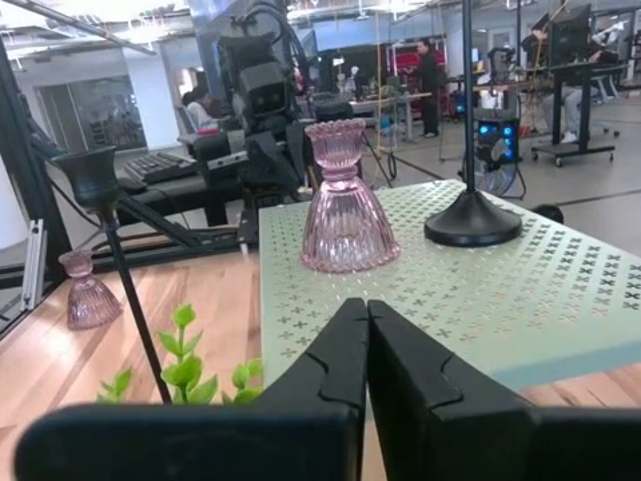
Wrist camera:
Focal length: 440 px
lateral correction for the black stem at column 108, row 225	left
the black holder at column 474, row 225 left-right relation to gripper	right
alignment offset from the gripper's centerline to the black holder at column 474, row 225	0.090 meters to the right; 0.035 meters down
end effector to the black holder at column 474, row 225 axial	0.186 meters
